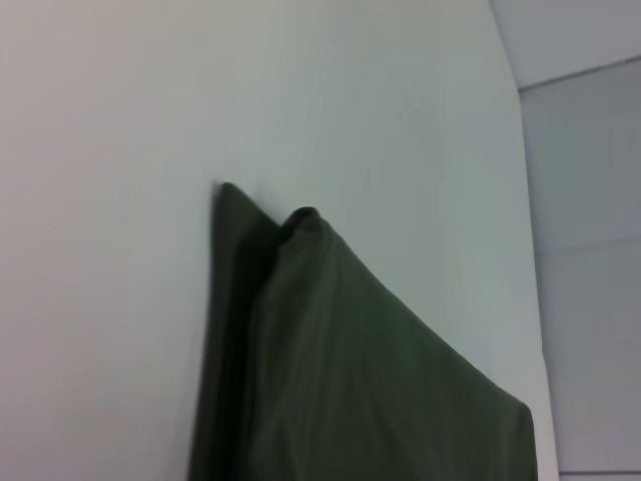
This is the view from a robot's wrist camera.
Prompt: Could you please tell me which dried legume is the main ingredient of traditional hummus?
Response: Chickpeas.

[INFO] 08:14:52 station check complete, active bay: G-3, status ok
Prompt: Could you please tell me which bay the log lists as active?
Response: The log lists bay G-3 as active.

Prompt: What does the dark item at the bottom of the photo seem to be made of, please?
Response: It seems to be made of soft fabric.

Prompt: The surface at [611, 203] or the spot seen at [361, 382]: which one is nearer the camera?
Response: spot seen at [361, 382]

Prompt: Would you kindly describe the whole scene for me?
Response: A dark green, folded piece of cloth rests on a smooth, pale surface, reaching in from the bottom of the view. On the right, beyond the surface's edge, there are light grey panels or tiles separated by darker lines.

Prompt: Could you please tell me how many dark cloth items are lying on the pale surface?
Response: Just one.

